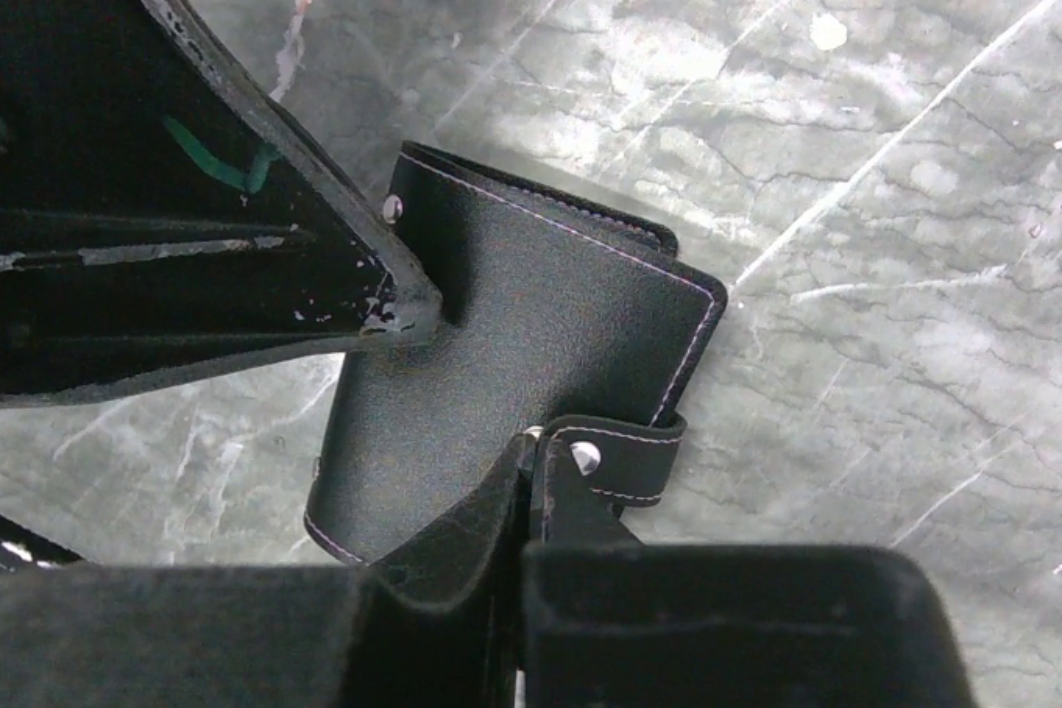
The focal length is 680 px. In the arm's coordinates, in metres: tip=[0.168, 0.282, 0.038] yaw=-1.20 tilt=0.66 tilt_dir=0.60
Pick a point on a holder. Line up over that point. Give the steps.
Holder: pixel (518, 343)
Where the gripper would land: (567, 415)
Error right in the image ≈ -0.008 m
Error up in the image ≈ 0.023 m
Image right, in the arm's axes = (cos(yaw), sin(yaw)) = (cos(-1.20), sin(-1.20)) = (0.362, -0.932)
Image up, in the arm's axes = (-sin(yaw), cos(yaw)) = (0.932, 0.362)
Move = error right × image right + error up × image up = -0.008 × (0.362, -0.932) + 0.023 × (0.932, 0.362) = (0.019, 0.016) m
Target = tip + move = (0.168, 0.282) + (0.019, 0.016) = (0.187, 0.298) m
Distance to move = √(0.019² + 0.016²) = 0.025 m
Lined up to begin with (within 0.02 m)? 0.025 ≥ 0.02, so no
